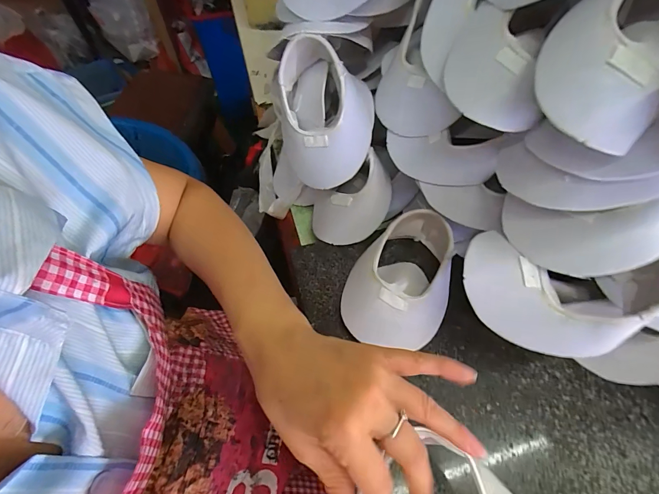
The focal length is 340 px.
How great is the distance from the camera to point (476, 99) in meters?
0.273

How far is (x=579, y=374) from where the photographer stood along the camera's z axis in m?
0.327

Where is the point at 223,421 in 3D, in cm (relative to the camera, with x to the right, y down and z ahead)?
(-10.5, 17.3, 33.6)

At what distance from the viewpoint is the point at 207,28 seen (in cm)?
136.4

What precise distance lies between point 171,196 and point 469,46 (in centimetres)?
29.6

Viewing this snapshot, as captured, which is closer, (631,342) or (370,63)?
(631,342)

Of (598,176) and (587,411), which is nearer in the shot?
(598,176)

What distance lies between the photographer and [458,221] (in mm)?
344

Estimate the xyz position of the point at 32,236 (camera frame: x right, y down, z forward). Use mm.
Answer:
(-146, -5, 166)

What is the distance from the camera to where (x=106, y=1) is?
1.445 meters

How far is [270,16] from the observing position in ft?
2.118

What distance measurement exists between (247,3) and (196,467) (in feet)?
2.450

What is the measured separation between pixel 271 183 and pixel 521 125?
1.062 ft

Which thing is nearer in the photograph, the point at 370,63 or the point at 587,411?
the point at 587,411

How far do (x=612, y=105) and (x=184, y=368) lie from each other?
0.405 m

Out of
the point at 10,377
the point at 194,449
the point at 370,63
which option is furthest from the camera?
the point at 370,63

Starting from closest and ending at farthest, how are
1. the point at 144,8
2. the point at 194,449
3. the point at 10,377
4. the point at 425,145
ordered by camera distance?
the point at 10,377
the point at 194,449
the point at 425,145
the point at 144,8

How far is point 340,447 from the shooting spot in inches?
7.02

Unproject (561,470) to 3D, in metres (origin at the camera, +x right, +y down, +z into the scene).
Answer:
(0.197, 0.189, 0.287)

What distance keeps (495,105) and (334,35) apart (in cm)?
18.0

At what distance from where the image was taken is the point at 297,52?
0.360 m

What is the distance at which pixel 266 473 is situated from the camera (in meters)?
0.363

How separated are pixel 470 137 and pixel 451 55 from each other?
0.104 metres
